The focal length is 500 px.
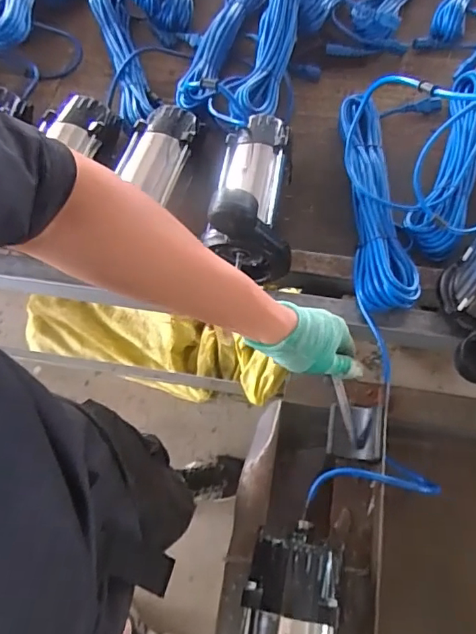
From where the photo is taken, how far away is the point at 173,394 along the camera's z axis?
1.389m

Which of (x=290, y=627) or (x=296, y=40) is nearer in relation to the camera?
(x=290, y=627)

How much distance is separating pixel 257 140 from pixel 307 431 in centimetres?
40.8

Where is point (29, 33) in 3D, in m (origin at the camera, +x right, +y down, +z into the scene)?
(-0.346, -0.475, 0.815)

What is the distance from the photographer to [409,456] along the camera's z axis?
674 mm

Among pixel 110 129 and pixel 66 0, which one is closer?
pixel 110 129

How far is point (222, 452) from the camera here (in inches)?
53.13

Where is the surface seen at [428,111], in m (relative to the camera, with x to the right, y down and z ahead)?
(0.304, -0.328, 0.746)

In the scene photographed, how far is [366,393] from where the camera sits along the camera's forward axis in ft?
1.972

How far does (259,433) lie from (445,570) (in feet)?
1.176

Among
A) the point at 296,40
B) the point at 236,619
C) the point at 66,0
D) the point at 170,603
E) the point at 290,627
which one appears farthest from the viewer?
the point at 170,603

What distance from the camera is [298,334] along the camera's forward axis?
0.500 metres

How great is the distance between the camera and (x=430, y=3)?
0.844m

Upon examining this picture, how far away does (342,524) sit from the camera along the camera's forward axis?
57.3 cm

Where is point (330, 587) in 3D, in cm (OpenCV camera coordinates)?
(8.5, 24.0, 46.1)

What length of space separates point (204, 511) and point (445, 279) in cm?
92.5

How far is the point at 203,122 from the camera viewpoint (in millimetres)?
730

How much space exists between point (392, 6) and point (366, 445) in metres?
0.739

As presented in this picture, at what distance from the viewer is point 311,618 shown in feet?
1.493

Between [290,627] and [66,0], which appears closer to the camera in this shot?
[290,627]

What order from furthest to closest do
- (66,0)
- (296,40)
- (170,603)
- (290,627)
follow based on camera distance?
(170,603)
(66,0)
(296,40)
(290,627)

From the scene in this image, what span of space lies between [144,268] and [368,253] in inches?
13.17
